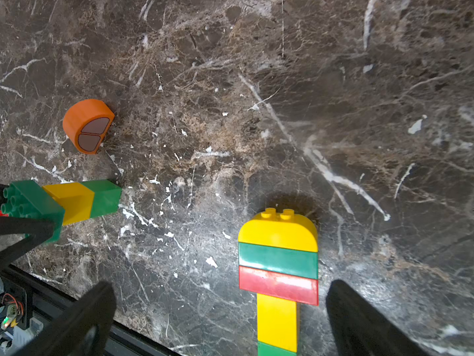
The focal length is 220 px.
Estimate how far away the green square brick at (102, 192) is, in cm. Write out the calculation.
True size ~ 4.1 cm
Edges: (99, 180), (107, 213)
Size in pixels = sqrt((107 - 99)**2 + (213 - 180)**2) = 34 px
Distance = focal length * true size / size in pixels = 220 * 4.1 / 34 = 26.5 cm
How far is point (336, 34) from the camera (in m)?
0.186
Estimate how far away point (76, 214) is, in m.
0.247
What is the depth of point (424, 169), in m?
0.164
